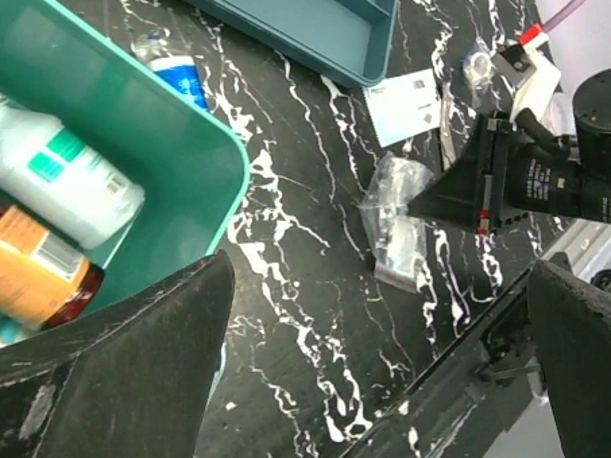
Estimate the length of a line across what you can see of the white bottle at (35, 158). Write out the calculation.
Real size ≈ 4.3 cm
Endpoints: (11, 194), (61, 123)
Apparent size = sqrt((61 - 11)^2 + (194 - 123)^2) = 87 px
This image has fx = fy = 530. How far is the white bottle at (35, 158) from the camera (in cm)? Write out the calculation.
Distance = focal length * real size / apparent size = 530 * 4.3 / 87 = 26.2 cm
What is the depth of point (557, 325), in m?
0.120
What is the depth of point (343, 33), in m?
0.467
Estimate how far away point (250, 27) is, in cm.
38.8
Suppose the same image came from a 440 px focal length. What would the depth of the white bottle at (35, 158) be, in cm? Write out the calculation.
Distance = focal length * real size / apparent size = 440 * 4.3 / 87 = 21.7 cm
